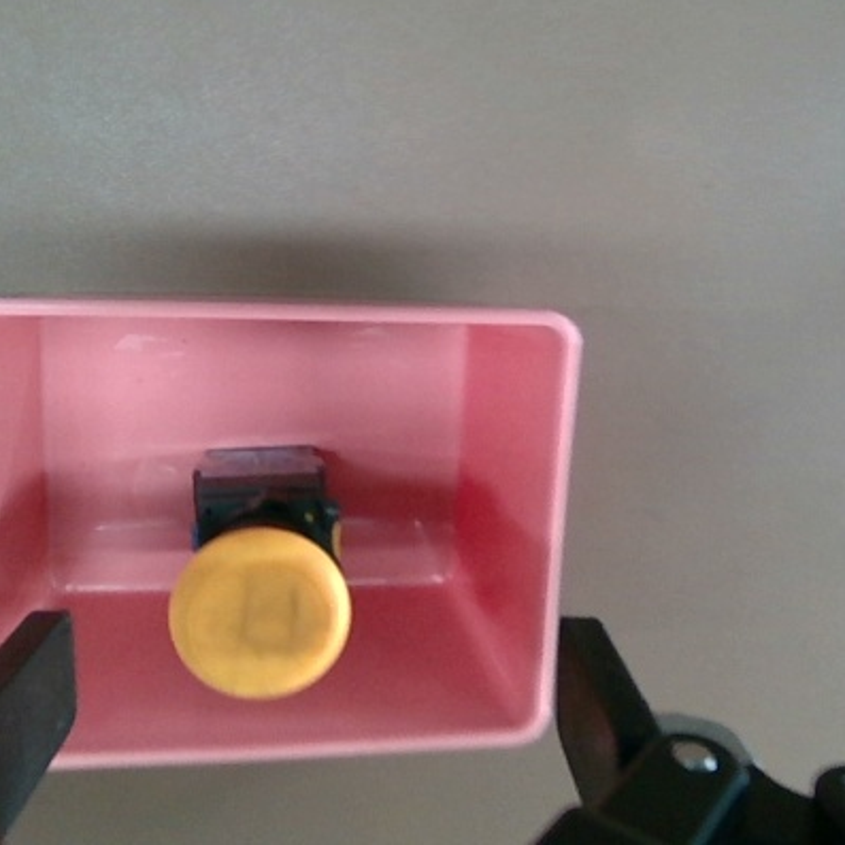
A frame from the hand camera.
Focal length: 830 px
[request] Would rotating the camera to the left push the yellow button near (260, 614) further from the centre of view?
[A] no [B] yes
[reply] A
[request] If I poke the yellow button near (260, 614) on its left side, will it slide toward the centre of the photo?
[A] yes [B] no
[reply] A
